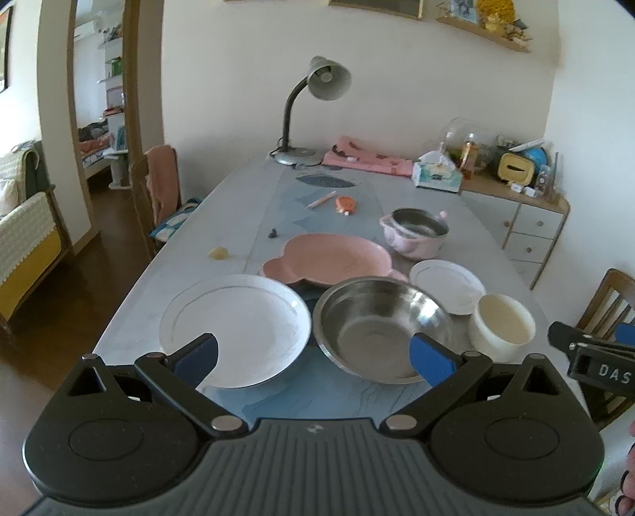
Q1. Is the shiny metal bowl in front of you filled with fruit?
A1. No, the metal bowl is empty.

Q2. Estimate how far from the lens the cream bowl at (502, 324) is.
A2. 414 mm.

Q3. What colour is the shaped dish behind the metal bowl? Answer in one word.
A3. Pink

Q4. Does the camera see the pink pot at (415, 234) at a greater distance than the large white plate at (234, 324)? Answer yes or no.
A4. Yes.

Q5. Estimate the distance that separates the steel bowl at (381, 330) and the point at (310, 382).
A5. 140 mm.

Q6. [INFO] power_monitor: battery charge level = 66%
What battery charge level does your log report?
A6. The log reports a battery charge level of 66%.

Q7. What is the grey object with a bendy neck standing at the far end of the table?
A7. It is a desk lamp.

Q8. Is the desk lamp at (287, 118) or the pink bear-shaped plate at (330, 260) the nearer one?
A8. The pink bear-shaped plate.

